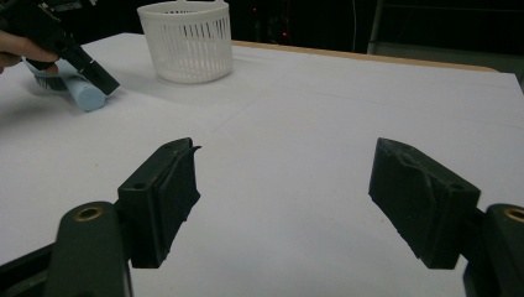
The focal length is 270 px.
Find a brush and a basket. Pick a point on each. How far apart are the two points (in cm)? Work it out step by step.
Brush: at (66, 81), depth ≈ 35.8 cm
Basket: at (184, 25), depth ≈ 32.9 cm
Offset in the image plane ≈ 17.9 cm
Depth offset = 35.8 − 32.9 = 2.9 cm
Straight-line distance = √(offset in the image plane² + depth offset²) = √(17.9² + 2.9²) = 18.1 cm
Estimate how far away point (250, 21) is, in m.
1.809
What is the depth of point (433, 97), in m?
0.320
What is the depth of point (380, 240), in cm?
16.7
